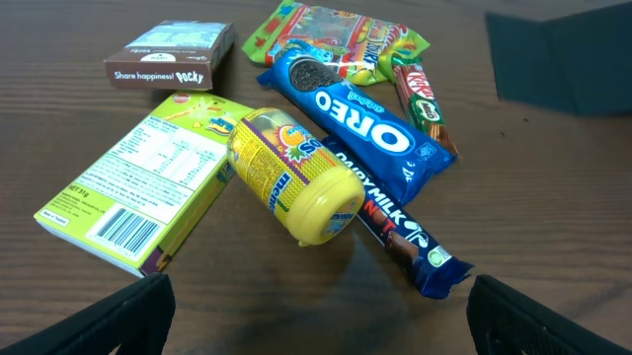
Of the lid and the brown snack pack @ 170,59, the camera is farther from the brown snack pack.
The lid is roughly 0.052 m across.
